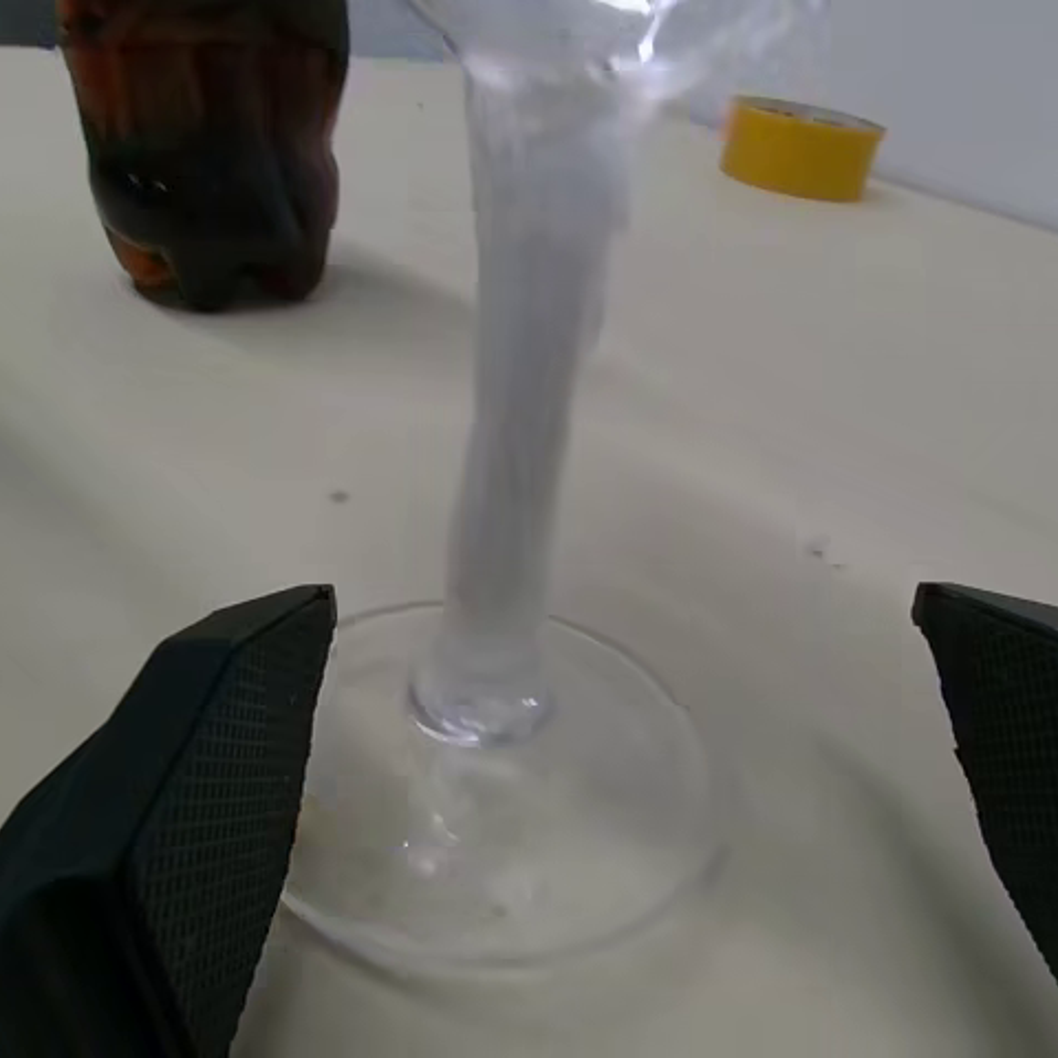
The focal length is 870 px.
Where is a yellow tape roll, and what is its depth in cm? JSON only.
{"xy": [801, 146], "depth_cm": 46.7}
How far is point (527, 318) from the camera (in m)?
0.078
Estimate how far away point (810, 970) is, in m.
0.107
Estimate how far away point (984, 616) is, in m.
0.088
